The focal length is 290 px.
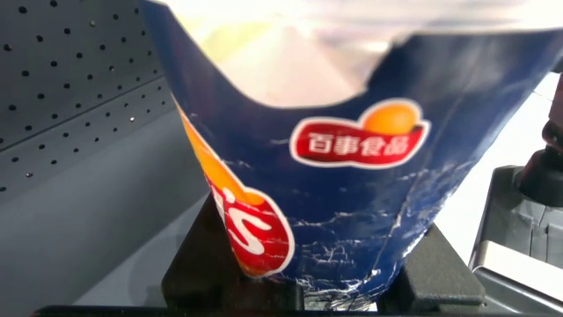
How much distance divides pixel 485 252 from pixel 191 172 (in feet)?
1.298

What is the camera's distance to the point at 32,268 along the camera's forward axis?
24.6cm

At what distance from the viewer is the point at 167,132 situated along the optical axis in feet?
1.258

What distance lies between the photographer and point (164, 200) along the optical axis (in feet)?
1.012

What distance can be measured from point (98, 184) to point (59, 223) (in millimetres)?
52

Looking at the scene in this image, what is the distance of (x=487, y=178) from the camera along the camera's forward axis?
48.8cm

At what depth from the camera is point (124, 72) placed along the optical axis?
33.3 cm

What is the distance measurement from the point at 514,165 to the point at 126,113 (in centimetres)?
60.9

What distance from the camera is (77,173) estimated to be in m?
0.318

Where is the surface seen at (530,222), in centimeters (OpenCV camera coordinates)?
(35.9, 8.7, 41.2)

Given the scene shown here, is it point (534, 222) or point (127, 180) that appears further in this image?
point (534, 222)

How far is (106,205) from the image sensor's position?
29.6 cm

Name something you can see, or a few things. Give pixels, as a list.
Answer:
- can (351, 177)

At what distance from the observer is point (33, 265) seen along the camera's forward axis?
0.248 metres

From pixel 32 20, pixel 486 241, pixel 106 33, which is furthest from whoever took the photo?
pixel 486 241

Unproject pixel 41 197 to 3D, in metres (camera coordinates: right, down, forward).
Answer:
(-0.243, 0.036, 0.291)

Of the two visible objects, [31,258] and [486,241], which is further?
[486,241]

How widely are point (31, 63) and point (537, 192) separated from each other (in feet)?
2.098
